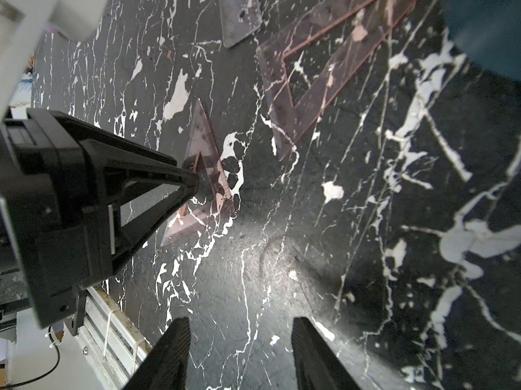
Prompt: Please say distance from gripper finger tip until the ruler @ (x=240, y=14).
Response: I'd put it at 178 millimeters.

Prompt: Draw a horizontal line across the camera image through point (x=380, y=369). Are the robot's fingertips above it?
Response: Yes.

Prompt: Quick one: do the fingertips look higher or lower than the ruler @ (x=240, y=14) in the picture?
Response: In the picture, the fingertips appear lower than the ruler @ (x=240, y=14).

